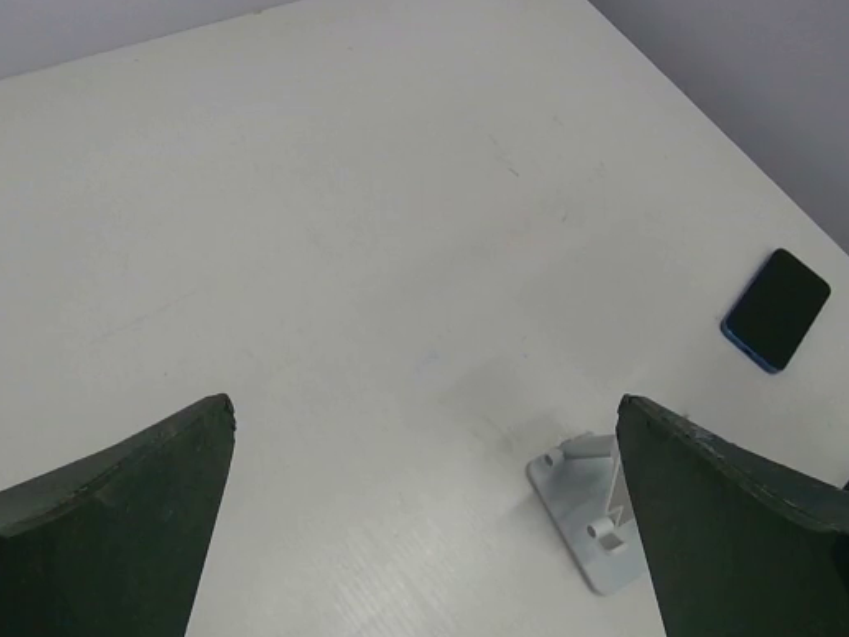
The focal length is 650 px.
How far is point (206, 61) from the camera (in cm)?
59.4
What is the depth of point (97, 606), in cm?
9.0
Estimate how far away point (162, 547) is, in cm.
11.1
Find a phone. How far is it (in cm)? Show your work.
Pixel: (769, 321)
Opposite edges: (745, 288), (805, 332)
Size in pixels = √((805 - 745)² + (332 - 288)²) = 74 px
Real size ≈ 7.2 cm
Distance from the camera = focal length · real size / size in pixels = 650 · 7.2 / 74 = 63.2 cm
